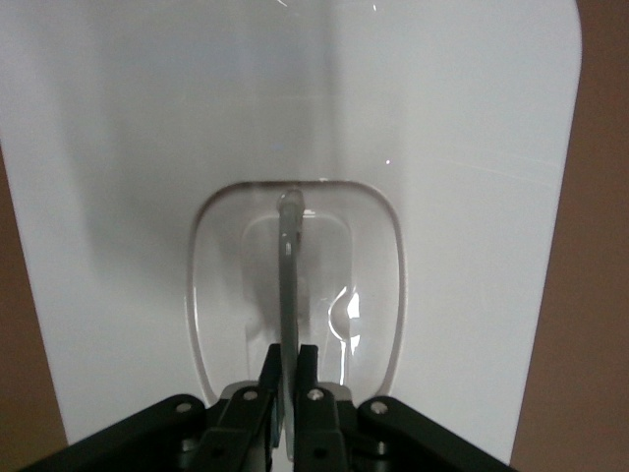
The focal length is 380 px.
point column 136, row 182 / the thin upright handle at column 288, row 266 distance (cm) = 9.9
depth reading for point column 235, row 102 (cm) = 18.8
lens-to-point column 51, row 341 distance (cm) = 22.8
the thin upright handle at column 288, row 266 depth from viewpoint (cm) = 17.0
